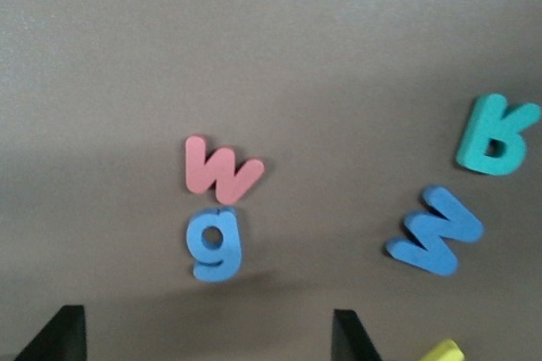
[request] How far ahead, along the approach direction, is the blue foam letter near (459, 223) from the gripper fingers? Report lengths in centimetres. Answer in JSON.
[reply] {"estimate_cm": 3.5}
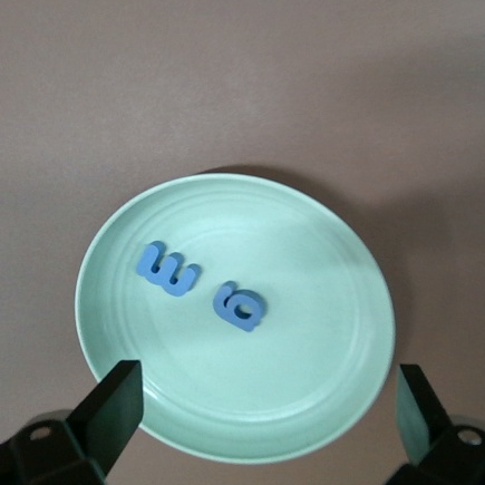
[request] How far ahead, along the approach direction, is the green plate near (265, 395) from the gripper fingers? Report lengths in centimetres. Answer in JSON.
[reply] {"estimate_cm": 13.3}
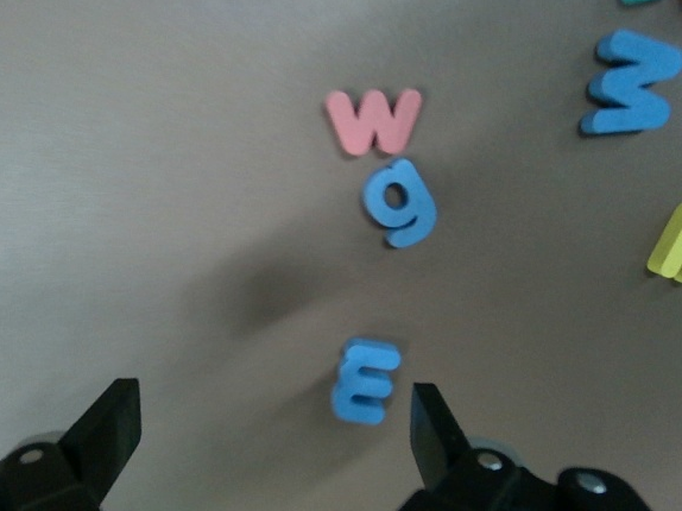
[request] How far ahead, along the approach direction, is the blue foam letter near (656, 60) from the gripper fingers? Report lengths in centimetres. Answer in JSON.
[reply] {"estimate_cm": 2.1}
